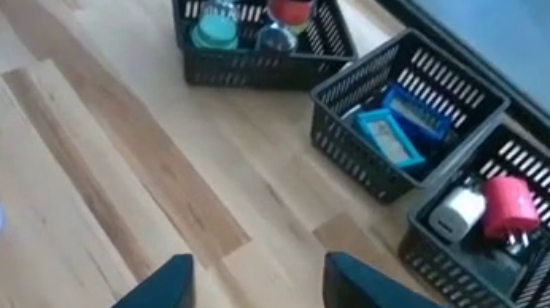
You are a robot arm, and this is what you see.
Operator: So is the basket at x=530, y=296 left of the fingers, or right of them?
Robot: right
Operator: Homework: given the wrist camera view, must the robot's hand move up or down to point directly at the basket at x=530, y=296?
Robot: down
